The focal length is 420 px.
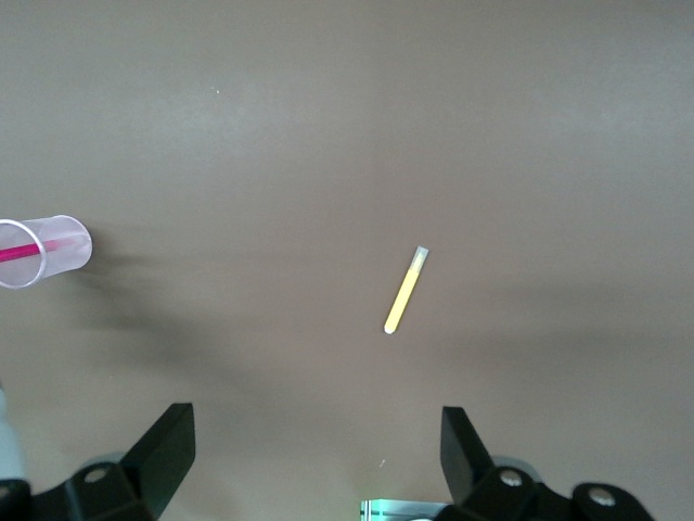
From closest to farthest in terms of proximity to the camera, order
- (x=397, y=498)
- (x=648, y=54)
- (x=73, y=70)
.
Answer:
1. (x=648, y=54)
2. (x=73, y=70)
3. (x=397, y=498)

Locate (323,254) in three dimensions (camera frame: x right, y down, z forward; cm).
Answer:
(-3.7, -1.1, 59.5)

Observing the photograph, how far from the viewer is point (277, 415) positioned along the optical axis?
653 mm

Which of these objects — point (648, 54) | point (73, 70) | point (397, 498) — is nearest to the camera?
point (648, 54)

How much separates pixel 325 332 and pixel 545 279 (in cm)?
31.9

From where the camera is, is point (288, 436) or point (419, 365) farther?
point (288, 436)

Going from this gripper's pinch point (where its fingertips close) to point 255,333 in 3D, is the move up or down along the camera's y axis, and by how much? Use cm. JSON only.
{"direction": "down", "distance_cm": 4.7}

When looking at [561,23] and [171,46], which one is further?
[171,46]

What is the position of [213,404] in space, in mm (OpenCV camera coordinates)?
(-215, 224, 658)

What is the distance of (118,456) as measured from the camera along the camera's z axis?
692 mm

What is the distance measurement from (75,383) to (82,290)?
0.161m

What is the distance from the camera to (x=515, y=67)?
52.7cm

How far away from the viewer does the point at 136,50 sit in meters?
0.561

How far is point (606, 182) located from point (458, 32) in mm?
274

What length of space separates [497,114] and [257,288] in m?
0.405

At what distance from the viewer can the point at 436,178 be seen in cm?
56.2

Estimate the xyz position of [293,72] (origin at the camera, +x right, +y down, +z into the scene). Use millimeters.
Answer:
(-74, -250, 550)

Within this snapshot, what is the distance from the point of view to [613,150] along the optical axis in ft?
1.762

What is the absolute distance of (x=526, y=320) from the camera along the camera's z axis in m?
0.591

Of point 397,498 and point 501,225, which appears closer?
point 501,225

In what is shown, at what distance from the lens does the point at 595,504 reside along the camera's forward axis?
0.093 meters

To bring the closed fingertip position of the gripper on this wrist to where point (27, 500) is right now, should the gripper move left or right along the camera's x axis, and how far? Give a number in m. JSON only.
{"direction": "left", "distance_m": 0.067}

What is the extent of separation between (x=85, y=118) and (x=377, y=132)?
16.21 inches

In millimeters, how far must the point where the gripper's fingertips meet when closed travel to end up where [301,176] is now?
452

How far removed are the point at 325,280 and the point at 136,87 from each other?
1.222 feet

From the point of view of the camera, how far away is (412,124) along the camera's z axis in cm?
55.1

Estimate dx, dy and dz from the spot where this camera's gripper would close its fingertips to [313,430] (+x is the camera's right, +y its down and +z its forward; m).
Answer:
(-0.045, 0.202, 0.489)
